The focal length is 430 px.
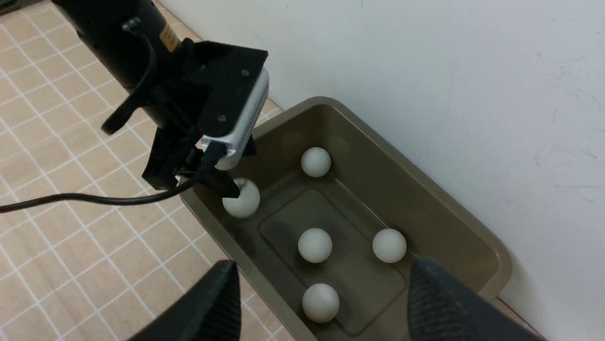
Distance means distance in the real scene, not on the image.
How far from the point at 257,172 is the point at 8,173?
0.305 m

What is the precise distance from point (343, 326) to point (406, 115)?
242mm

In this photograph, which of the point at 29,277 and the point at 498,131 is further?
the point at 29,277

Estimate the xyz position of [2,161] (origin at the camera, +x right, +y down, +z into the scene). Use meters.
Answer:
(-0.385, -0.021, 0.535)

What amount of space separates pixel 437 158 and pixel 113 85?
18.42 inches

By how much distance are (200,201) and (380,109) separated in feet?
0.741

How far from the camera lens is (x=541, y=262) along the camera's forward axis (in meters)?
0.444

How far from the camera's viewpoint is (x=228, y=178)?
390 millimetres

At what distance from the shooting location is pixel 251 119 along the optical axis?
30.5 cm

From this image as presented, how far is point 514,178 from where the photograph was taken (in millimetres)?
411

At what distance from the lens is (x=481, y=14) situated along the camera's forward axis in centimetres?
34.5

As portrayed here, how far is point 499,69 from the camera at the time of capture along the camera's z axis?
0.361m

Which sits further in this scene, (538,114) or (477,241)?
(477,241)

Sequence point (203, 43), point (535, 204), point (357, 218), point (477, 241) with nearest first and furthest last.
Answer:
point (203, 43) < point (535, 204) < point (477, 241) < point (357, 218)

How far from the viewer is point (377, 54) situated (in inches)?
17.74

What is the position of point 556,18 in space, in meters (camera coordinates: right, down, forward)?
(0.175, -0.114, 0.307)

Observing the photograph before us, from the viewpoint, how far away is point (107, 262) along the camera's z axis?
483 mm
